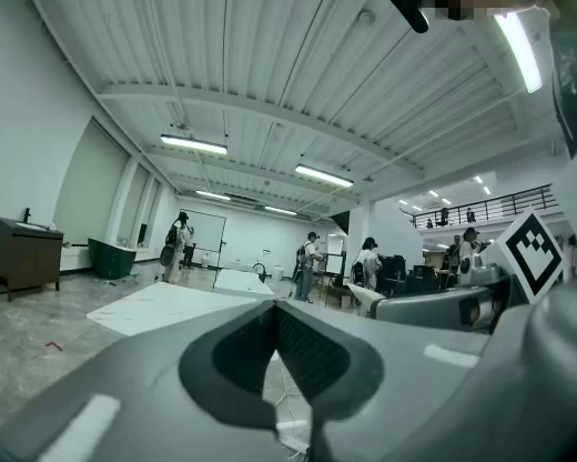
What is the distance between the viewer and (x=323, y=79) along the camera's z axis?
1352 mm

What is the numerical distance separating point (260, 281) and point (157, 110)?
10.840 feet

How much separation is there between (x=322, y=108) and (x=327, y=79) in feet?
1.399

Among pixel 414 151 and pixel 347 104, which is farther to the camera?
pixel 414 151

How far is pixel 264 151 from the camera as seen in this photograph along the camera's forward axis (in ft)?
9.499

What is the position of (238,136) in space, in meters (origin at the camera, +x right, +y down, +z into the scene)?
(-0.847, -1.623, 2.505)

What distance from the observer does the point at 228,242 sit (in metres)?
4.646

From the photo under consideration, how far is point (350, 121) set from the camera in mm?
1929

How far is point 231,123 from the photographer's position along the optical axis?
86.41 inches

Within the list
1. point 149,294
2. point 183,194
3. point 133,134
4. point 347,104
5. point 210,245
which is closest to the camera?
point 149,294

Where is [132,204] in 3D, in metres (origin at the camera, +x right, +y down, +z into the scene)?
(-3.918, -0.594, 3.167)

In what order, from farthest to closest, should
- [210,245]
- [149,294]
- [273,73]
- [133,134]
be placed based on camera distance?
1. [210,245]
2. [133,134]
3. [273,73]
4. [149,294]

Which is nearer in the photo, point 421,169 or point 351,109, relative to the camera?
point 351,109

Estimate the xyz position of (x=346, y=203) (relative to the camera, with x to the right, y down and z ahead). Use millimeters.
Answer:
(1683, -765, 4673)

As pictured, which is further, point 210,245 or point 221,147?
point 210,245

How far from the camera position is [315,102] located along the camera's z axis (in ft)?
5.560

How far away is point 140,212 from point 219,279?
332.3cm

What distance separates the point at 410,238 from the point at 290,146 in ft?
15.253

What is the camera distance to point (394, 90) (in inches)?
51.04

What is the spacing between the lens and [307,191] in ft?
14.840

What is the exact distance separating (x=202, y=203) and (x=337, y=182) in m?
3.796

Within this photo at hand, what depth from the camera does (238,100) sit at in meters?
1.630

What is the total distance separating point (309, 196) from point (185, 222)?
331.5cm
